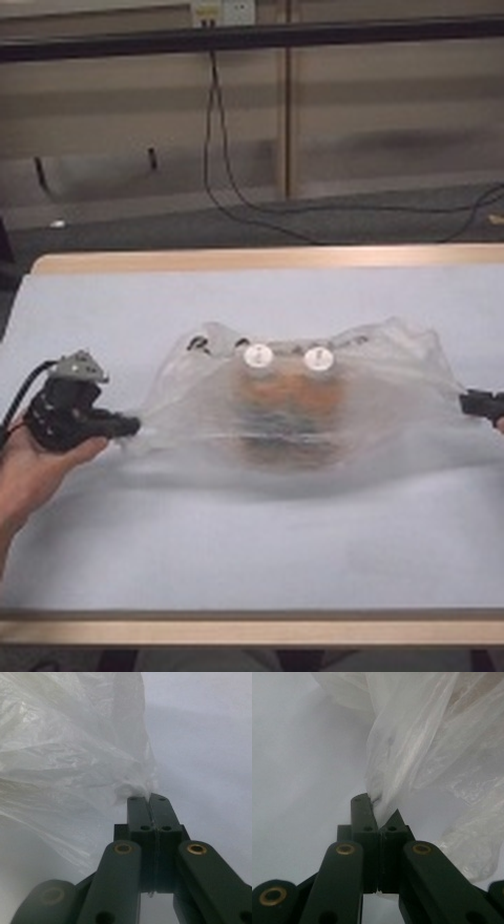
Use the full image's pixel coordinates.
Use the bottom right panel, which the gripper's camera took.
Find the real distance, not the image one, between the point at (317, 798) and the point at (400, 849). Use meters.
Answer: Somewhere around 0.088 meters.
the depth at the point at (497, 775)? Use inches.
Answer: Approximately 7.2 inches.
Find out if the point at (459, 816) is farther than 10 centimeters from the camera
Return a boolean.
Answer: True
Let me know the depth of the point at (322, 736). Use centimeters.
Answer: The camera is 17.4 centimeters from the point at (322, 736).
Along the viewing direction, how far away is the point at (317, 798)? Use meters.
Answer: Roughly 0.153 meters.
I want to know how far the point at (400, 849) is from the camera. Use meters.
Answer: Maybe 0.081 meters.
